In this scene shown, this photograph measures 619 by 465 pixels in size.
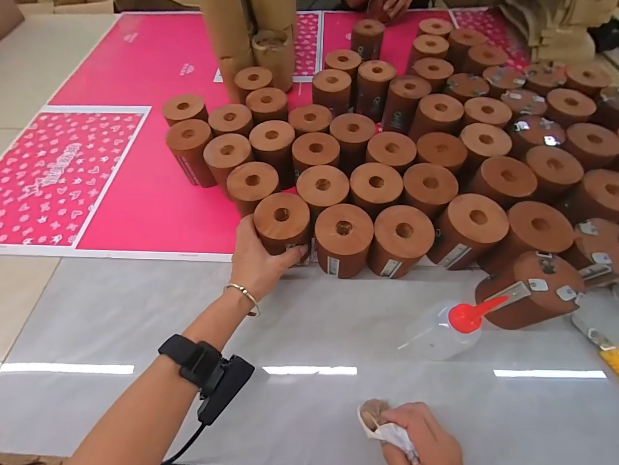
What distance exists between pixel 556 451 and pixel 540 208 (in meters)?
0.303

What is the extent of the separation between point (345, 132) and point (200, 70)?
57.4cm

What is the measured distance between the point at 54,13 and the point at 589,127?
1.898 meters

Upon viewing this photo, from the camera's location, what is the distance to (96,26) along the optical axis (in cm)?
124.4

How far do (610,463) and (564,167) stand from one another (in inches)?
15.36

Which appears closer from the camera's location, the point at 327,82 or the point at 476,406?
the point at 476,406

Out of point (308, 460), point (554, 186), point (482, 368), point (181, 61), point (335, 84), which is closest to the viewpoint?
point (308, 460)

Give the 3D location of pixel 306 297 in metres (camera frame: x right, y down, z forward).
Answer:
(-0.005, 0.103, 0.429)

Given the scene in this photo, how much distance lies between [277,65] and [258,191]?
0.398m

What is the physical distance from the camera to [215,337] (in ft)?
0.963

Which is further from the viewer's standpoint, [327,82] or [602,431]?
[327,82]

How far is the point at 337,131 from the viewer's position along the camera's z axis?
0.474m

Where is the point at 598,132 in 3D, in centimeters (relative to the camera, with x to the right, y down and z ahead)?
(47.5, -16.5, 44.7)

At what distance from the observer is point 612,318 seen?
423mm

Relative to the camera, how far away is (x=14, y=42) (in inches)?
38.41

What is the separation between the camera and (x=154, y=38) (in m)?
0.888

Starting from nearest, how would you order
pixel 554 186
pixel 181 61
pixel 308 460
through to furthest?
pixel 308 460 < pixel 554 186 < pixel 181 61

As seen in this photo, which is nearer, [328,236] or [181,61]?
[328,236]

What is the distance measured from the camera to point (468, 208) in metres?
0.382

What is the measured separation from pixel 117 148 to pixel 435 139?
67.0 cm

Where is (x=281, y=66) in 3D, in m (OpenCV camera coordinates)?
(-0.066, -0.392, 0.641)

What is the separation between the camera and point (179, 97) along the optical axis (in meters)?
0.529

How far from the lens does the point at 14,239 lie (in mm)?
498
